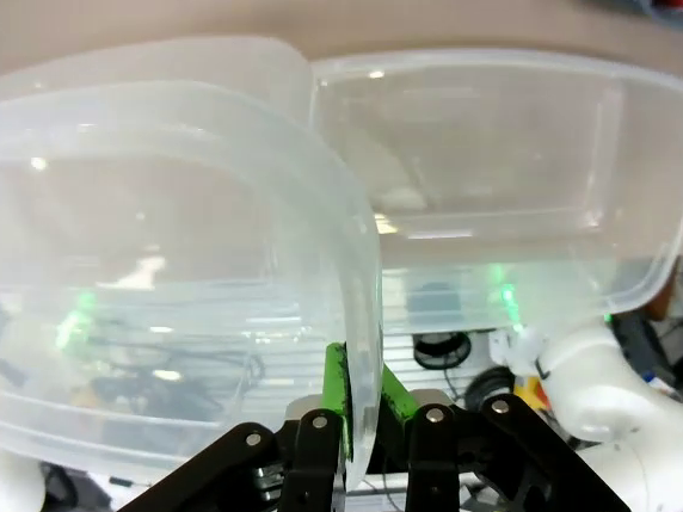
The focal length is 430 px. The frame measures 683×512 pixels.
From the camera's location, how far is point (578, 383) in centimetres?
41.8

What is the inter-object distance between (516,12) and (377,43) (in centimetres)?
11.4

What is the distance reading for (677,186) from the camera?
0.360 m

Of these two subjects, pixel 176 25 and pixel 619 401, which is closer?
pixel 176 25

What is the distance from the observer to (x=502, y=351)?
0.634 m

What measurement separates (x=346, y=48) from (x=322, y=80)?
32 millimetres

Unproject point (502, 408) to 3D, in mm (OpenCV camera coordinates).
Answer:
(42, 40, 104)

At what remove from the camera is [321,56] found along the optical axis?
0.313 metres

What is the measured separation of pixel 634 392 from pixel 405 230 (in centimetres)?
30.7

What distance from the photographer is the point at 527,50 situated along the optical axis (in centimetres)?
30.1

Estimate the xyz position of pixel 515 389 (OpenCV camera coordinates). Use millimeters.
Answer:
(300, 229, 684)

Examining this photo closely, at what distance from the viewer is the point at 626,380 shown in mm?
392

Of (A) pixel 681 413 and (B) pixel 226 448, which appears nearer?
(B) pixel 226 448

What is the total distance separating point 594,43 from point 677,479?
0.406 meters

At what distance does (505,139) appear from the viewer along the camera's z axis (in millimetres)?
346

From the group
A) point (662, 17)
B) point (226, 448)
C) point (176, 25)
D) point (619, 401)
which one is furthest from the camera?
point (619, 401)

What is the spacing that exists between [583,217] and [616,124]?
0.101 metres

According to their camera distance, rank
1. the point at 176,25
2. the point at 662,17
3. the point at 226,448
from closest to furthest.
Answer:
the point at 226,448, the point at 662,17, the point at 176,25

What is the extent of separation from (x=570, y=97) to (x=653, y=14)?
0.150 m

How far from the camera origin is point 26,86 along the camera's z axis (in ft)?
1.007

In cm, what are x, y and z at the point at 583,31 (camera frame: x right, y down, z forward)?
(19.9, -18.8, 28.7)

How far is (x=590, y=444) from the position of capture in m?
0.412

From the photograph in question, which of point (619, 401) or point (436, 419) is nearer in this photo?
point (436, 419)
